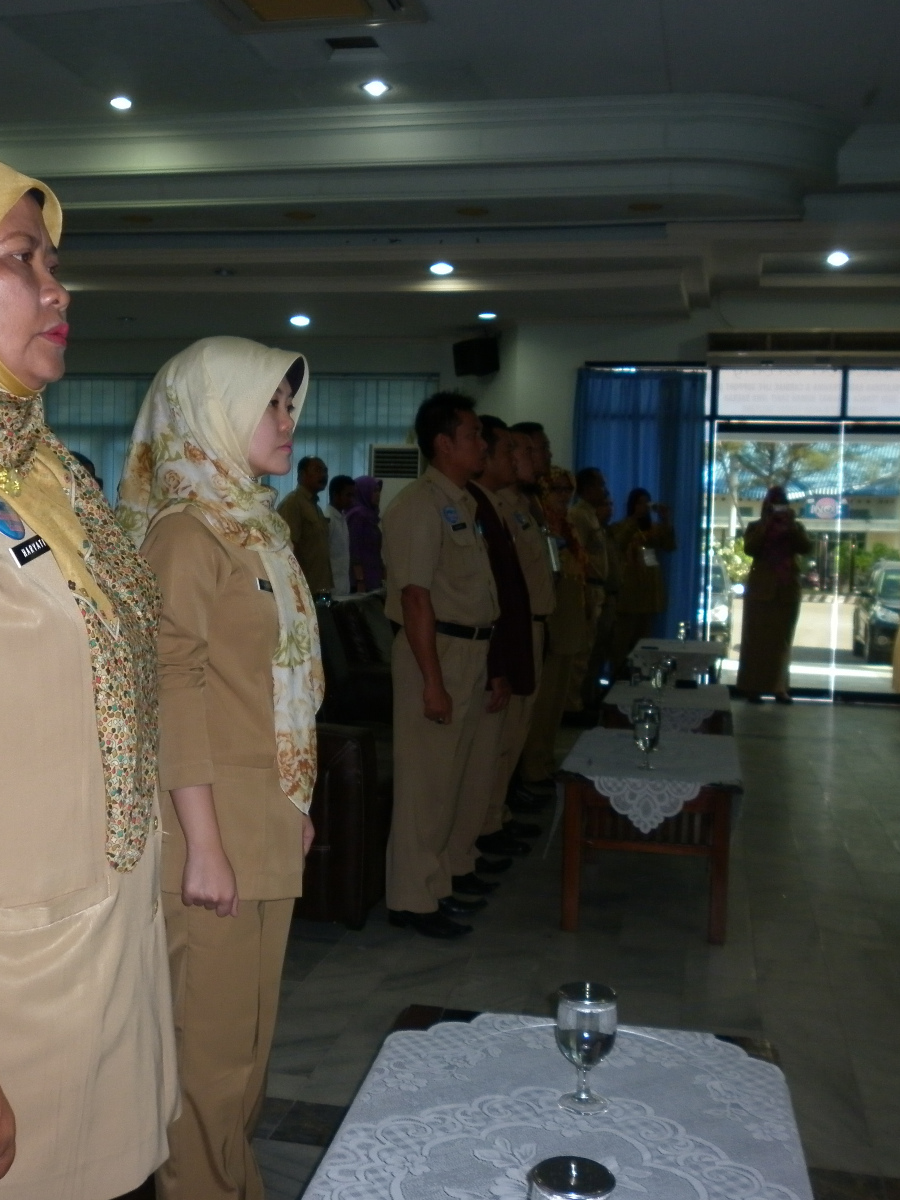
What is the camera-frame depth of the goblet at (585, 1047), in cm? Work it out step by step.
Edge pixels: (585, 981), (585, 1114)
Actual size parallel to the image plane ≈ 17.7 cm
Apparent size = 1114 - 981 = 133 px
Focal length ≈ 1290 px
Depth = focal length * actual size / apparent size = 1290 * 17.7 / 133 = 171.7 cm
